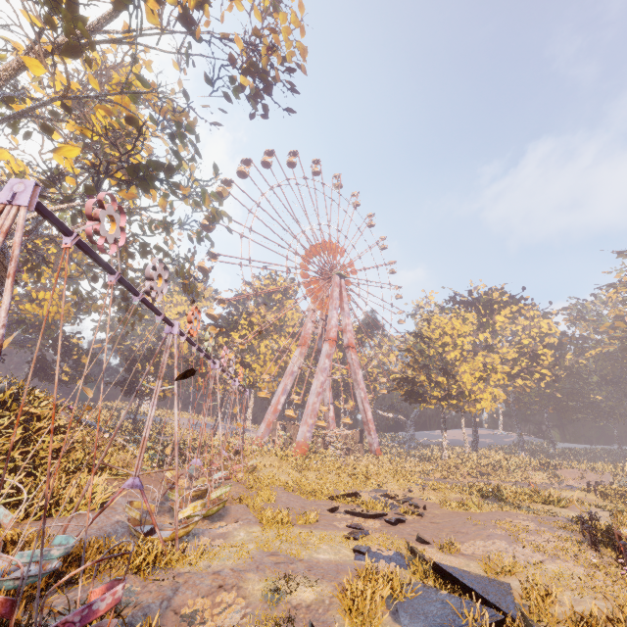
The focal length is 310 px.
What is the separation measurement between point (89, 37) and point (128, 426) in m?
42.7

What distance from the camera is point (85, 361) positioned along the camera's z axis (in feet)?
156

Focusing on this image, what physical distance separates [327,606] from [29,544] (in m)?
7.35

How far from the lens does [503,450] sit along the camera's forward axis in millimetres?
78625

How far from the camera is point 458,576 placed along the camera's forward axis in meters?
7.24

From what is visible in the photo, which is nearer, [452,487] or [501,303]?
[452,487]

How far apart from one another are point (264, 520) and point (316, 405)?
27751 mm

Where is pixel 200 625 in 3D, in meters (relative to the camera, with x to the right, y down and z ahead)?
(-2.21, 6.10, 6.13)

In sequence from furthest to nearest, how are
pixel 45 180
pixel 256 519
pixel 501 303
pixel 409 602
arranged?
1. pixel 501 303
2. pixel 45 180
3. pixel 256 519
4. pixel 409 602

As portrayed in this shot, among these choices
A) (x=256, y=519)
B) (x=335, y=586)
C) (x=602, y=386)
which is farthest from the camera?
(x=602, y=386)

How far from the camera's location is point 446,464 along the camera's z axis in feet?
123

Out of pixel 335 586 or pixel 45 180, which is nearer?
pixel 335 586

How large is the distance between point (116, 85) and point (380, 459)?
4476cm

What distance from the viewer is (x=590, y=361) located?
208 ft

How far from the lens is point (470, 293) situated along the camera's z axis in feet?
209

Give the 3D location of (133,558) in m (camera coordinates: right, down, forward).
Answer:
(-4.31, 5.88, 7.51)

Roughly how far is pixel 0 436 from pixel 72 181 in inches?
671

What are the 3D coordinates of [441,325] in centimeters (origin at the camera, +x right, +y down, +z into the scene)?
(1684, 161, 4128)

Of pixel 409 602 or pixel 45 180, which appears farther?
pixel 45 180

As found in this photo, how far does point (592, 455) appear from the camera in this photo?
2496 inches

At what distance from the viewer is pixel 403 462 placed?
40062 millimetres

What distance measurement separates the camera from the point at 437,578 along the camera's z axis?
7.86 metres

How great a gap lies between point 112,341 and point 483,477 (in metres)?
80.2
